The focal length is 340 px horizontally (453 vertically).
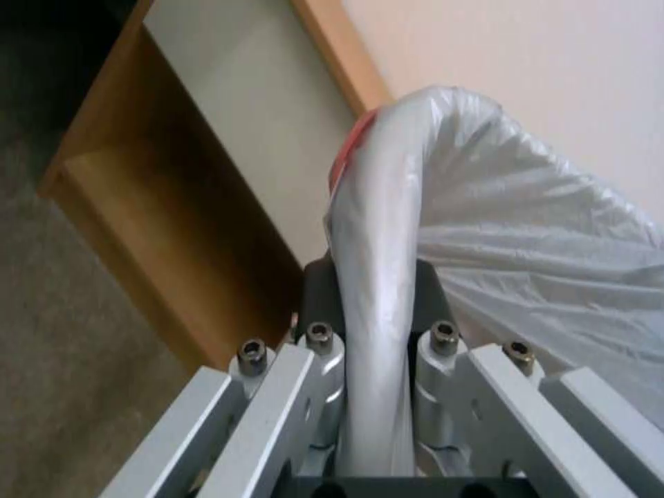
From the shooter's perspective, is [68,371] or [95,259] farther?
[95,259]

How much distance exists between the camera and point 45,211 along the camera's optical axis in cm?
48.5

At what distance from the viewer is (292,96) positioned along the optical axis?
0.375m

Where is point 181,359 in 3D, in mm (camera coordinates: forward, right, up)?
(548, -249, -135)

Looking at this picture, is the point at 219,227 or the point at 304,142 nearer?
the point at 304,142

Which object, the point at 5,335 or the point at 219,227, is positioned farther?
the point at 219,227

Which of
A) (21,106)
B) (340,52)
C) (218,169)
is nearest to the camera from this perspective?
(340,52)

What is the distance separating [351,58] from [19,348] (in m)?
0.482

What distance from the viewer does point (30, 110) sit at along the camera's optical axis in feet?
1.705

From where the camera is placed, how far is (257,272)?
708mm

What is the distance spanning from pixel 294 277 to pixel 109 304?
383 mm

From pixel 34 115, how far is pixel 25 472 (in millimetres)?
397

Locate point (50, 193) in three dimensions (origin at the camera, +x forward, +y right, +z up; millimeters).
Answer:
(492, -421, 62)

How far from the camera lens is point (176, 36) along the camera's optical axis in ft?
1.249

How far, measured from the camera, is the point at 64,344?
437 millimetres

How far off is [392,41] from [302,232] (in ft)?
1.238

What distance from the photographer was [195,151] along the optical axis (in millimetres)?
711

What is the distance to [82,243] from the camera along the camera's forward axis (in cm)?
50.8

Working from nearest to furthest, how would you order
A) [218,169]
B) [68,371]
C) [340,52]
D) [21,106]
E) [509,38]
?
1. [340,52]
2. [68,371]
3. [21,106]
4. [509,38]
5. [218,169]

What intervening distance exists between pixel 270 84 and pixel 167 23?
130mm

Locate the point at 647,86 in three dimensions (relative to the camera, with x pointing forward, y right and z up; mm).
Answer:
(591, 550, 215)

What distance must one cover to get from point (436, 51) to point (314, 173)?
14.86 inches

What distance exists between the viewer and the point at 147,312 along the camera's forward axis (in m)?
0.528
